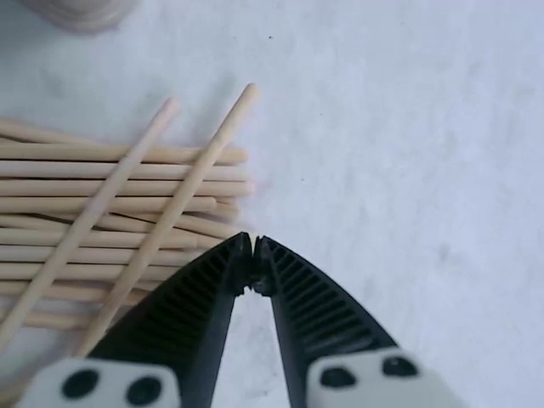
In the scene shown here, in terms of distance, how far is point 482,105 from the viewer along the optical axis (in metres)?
0.186

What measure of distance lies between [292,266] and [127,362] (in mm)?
53

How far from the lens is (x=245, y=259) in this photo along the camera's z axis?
12.8 cm

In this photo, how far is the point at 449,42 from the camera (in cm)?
18.5

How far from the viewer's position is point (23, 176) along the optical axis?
0.148 m

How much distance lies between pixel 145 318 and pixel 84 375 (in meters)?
0.021

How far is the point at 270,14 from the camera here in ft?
0.564

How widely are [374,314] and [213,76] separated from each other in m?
0.127

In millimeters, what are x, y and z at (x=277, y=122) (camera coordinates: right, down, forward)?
(5, -34, 171)

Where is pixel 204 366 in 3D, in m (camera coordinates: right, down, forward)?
(-0.014, 0.038, 0.087)

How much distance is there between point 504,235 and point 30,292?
207 millimetres

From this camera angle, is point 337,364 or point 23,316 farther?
point 23,316

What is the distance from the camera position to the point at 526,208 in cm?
18.7

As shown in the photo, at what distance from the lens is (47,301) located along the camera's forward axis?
0.501 ft

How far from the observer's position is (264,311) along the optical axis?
0.167m

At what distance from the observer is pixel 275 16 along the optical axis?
0.172 metres

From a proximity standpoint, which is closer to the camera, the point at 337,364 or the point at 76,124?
the point at 337,364

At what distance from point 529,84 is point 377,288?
0.126m

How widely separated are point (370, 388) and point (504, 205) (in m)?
0.150

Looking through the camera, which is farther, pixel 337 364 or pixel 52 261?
pixel 52 261

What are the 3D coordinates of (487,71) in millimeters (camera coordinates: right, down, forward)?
(106, -61, 187)
